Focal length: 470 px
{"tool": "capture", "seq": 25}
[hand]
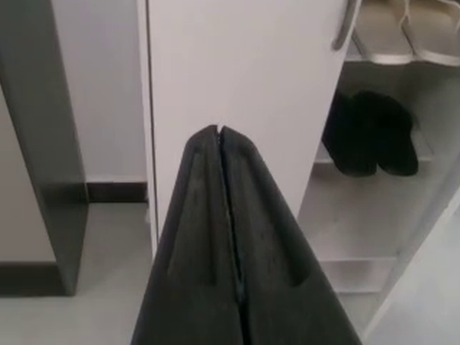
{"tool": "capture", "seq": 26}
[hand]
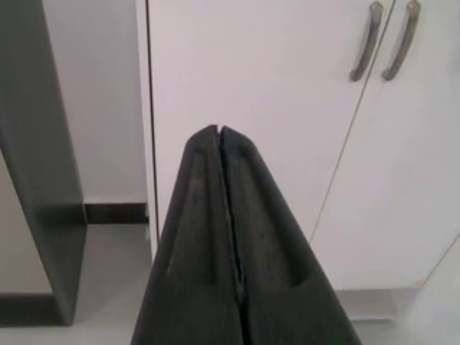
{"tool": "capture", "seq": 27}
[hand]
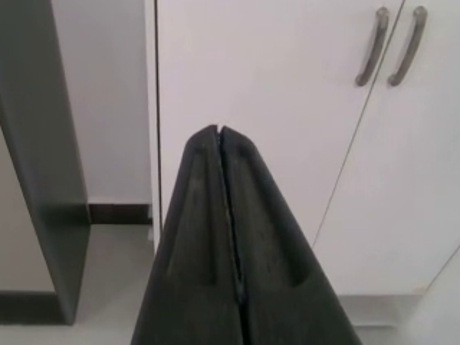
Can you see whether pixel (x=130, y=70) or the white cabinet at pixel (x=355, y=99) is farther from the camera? pixel (x=130, y=70)
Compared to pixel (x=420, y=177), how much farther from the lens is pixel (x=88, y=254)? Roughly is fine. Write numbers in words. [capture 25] one hundred sixty-four millimetres
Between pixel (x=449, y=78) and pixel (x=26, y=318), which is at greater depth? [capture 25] pixel (x=26, y=318)
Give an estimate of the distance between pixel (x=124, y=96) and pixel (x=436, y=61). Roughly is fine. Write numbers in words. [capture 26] five hundred sixteen millimetres
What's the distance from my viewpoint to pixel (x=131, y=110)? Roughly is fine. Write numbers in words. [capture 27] eight hundred fifty-nine millimetres
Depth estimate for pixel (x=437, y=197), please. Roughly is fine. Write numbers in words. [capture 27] six hundred eighty-nine millimetres
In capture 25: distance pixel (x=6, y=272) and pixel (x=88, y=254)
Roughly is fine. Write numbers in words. one hundred eighty-eight millimetres
